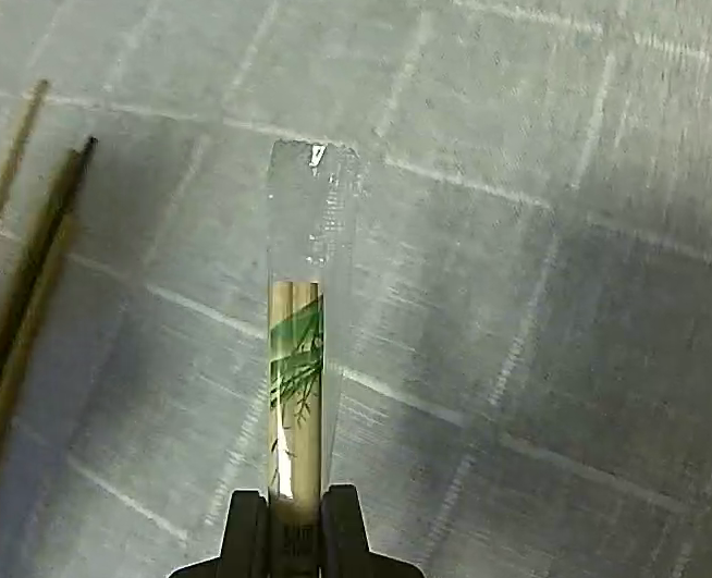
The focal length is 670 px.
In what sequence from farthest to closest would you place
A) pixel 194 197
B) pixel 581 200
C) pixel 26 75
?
pixel 26 75 > pixel 194 197 > pixel 581 200

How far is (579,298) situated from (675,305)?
2.9cm

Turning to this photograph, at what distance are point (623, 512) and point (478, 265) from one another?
8.6cm

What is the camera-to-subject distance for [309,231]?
136mm

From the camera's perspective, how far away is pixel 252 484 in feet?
0.68

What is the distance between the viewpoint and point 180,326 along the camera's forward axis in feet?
0.77

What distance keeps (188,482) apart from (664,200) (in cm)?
17.9

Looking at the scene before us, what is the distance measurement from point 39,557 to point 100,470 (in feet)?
0.15

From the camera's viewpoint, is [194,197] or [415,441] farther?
[194,197]

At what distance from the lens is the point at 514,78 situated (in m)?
0.22

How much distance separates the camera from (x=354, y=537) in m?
0.10

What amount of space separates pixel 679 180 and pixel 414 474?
123mm

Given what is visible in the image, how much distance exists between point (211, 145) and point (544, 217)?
0.13m

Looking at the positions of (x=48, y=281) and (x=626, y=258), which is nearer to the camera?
(x=626, y=258)

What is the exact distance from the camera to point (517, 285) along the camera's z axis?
7.84 inches

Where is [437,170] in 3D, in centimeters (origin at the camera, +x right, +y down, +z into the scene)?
(2.7, -3.9, 22.0)

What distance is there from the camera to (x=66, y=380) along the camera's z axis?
0.799 feet

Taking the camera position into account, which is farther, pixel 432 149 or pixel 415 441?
pixel 432 149

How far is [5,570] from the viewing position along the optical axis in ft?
0.74

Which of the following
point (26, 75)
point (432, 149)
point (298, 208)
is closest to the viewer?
point (298, 208)

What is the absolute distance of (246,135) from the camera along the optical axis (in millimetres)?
251

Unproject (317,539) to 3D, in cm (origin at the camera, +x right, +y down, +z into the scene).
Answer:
(-0.6, 4.2, 10.8)

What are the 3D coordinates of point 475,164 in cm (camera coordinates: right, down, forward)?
(3.9, -4.1, 21.6)
